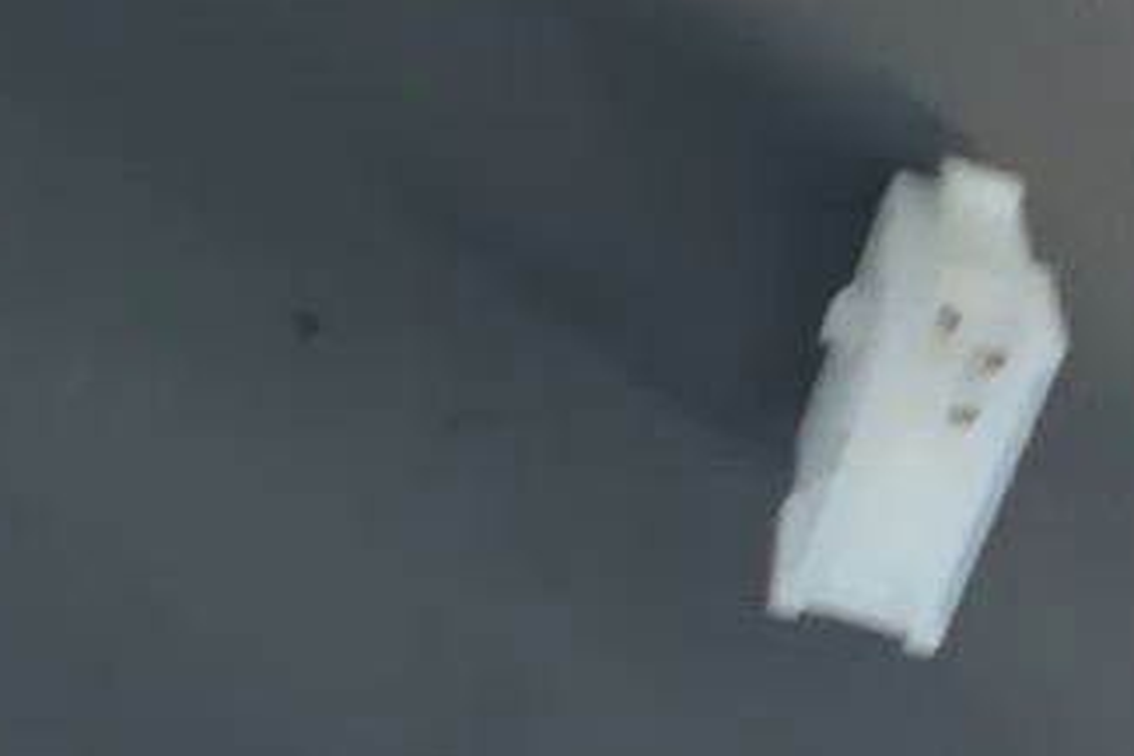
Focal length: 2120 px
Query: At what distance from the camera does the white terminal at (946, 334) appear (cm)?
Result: 14.0 cm
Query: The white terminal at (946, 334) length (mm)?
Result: 34 mm
